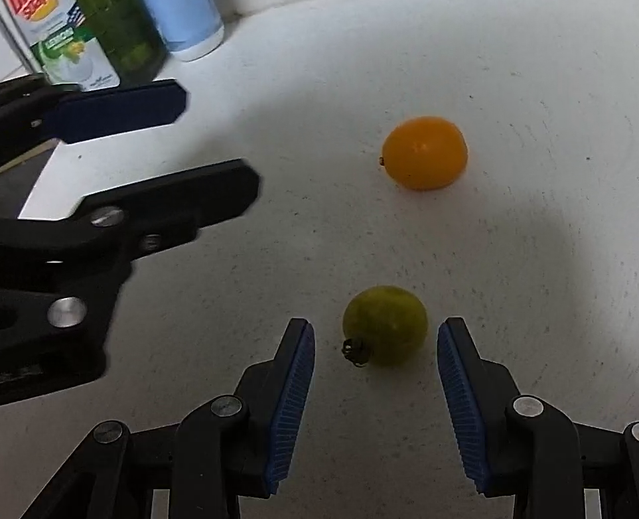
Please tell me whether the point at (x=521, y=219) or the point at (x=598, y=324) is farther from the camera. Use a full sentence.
Of the point at (x=521, y=219) and the point at (x=598, y=324), the camera is farther from the point at (x=521, y=219).
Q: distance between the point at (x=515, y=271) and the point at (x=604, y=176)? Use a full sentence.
The real-world distance between the point at (x=515, y=271) and the point at (x=604, y=176) is approximately 72 millimetres.
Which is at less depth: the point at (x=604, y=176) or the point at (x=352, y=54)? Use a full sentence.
In this photo, of the point at (x=604, y=176) and the point at (x=352, y=54), the one closer to the camera is the point at (x=604, y=176).
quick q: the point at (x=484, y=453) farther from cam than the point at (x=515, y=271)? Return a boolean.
False
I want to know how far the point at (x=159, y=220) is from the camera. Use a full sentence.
The camera sees the point at (x=159, y=220) at a depth of 98 millimetres.
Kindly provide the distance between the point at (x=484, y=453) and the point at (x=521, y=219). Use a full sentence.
The 3D distance between the point at (x=484, y=453) and the point at (x=521, y=219) comes to 121 millimetres.
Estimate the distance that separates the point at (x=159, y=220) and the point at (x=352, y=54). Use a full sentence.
The point at (x=159, y=220) and the point at (x=352, y=54) sit about 227 millimetres from each other.
